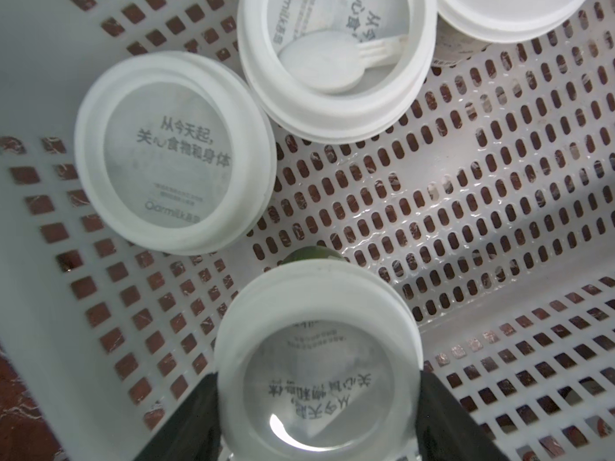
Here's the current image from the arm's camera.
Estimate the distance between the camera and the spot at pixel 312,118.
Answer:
10.3 cm
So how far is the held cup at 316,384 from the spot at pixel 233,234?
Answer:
5.9 cm
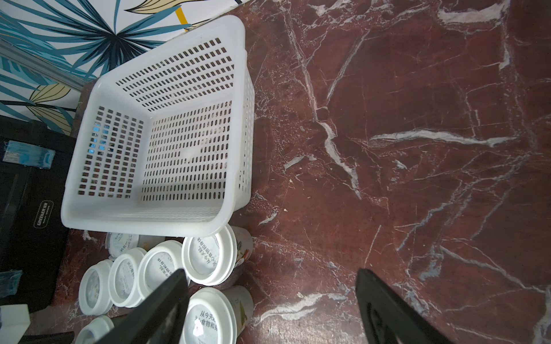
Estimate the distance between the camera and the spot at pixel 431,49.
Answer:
24.6 cm
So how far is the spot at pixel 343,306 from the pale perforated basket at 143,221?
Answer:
26.1 cm
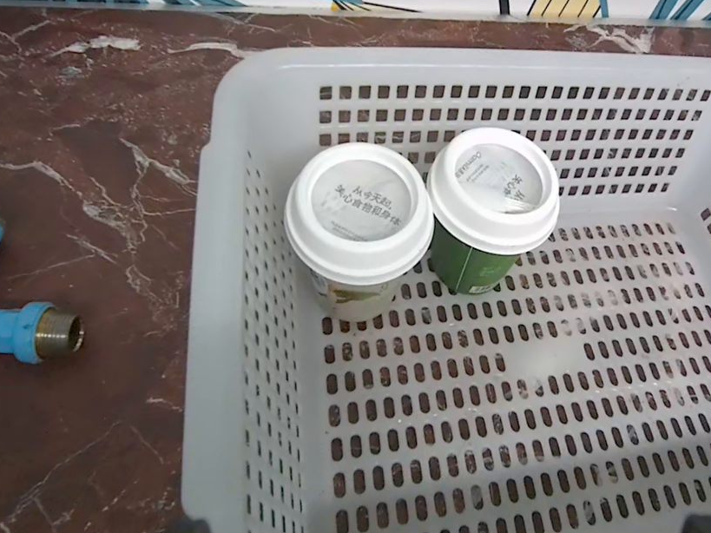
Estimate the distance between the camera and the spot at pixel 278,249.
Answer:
31.5 cm
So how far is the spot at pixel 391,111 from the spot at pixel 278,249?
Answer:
9.5 cm
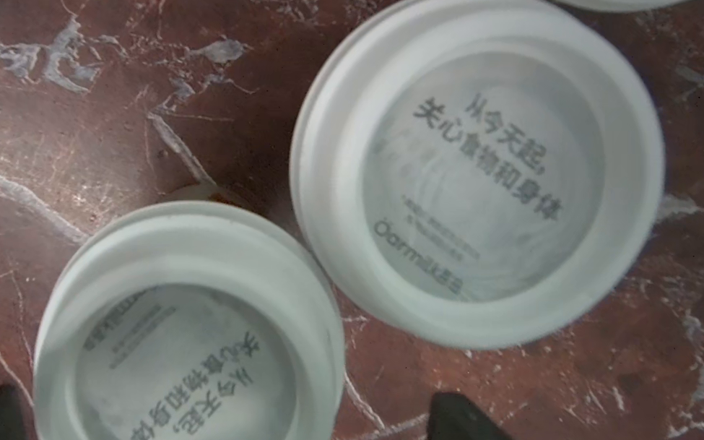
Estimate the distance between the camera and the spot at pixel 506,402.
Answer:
22.4 cm
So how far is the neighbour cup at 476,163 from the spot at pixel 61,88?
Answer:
13.2 cm
